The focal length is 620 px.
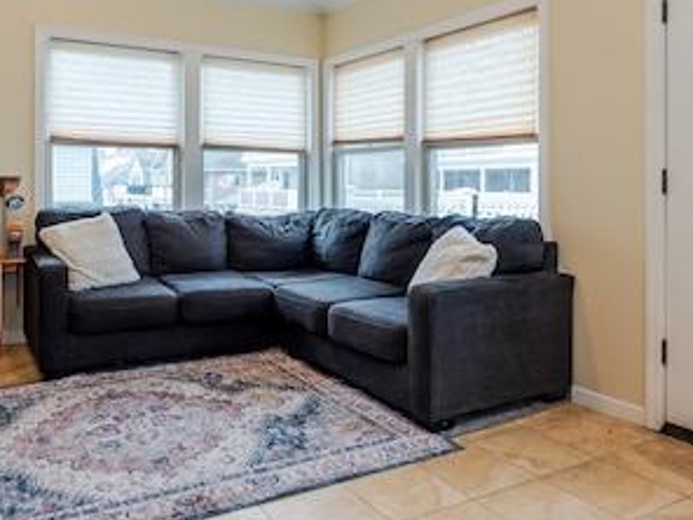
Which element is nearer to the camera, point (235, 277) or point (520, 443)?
point (520, 443)

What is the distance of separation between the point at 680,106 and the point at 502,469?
169 cm

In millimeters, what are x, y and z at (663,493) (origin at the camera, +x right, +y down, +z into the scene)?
(1077, 789, 2378)

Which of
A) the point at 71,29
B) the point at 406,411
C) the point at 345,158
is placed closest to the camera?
the point at 406,411

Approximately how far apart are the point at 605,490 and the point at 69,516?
1816 mm

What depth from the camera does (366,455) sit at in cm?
251

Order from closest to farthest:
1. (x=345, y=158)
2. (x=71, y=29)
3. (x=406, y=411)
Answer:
1. (x=406, y=411)
2. (x=71, y=29)
3. (x=345, y=158)

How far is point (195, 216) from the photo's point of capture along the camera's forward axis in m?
4.12

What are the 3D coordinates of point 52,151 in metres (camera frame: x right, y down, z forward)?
(-2.00, -0.74, 3.92)

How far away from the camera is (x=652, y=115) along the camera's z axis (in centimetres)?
282

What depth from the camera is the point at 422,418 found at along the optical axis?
2.78m

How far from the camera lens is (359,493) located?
2235mm

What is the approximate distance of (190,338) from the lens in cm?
357

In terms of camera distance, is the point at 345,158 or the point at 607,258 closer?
the point at 607,258

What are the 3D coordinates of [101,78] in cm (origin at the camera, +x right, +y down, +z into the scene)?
(-172, -127, 403)

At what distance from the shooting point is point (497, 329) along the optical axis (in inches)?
115

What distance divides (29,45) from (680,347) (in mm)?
3991

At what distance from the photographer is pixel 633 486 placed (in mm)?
2415

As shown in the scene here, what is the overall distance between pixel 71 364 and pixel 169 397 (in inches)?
25.0

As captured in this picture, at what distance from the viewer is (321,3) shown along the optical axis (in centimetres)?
471

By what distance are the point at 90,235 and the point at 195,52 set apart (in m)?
1.66

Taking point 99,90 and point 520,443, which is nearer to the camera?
point 520,443

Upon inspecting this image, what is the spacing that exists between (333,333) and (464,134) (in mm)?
1558
